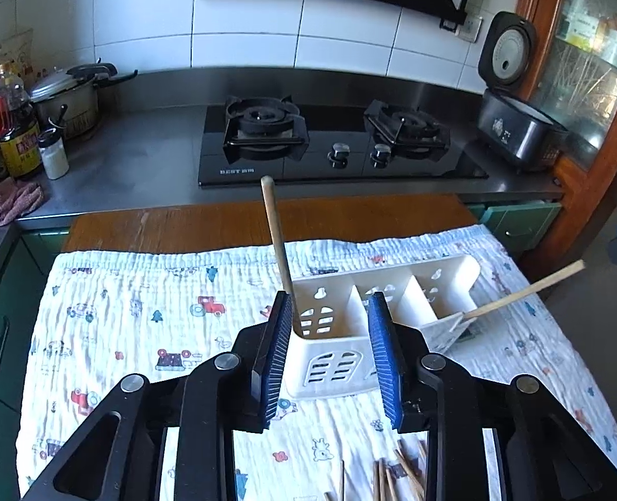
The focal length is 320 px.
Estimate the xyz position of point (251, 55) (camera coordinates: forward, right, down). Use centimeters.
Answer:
(82.6, -18.5, -58.4)

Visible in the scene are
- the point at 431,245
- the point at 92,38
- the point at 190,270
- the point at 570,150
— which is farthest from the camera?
the point at 570,150

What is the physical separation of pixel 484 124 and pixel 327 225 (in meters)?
0.741

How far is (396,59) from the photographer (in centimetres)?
91.8

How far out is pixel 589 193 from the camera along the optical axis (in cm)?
73.3

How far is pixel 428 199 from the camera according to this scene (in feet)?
2.055

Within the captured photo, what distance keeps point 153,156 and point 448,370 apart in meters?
0.735

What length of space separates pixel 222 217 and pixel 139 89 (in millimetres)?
632

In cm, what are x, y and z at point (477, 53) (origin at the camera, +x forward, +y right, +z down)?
(92.6, 64.8, -75.3)

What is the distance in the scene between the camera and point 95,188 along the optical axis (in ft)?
1.787

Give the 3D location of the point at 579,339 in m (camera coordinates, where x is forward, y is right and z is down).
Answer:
(1.088, 1.302, 0.480)

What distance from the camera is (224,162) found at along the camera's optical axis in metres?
0.650

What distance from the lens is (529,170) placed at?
840 millimetres

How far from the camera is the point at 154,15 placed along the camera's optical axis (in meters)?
0.652

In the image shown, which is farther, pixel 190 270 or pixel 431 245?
pixel 431 245

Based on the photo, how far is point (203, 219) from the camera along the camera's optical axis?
19.92 inches

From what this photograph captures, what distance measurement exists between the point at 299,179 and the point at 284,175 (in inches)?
1.32

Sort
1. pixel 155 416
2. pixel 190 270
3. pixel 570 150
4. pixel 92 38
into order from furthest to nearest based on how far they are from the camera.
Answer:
1. pixel 570 150
2. pixel 92 38
3. pixel 190 270
4. pixel 155 416

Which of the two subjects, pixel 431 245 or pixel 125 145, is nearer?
pixel 431 245

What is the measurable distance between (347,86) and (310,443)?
0.995 m

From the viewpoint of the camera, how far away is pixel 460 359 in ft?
1.191

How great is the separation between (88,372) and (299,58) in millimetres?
969

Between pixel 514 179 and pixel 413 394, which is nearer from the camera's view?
pixel 413 394
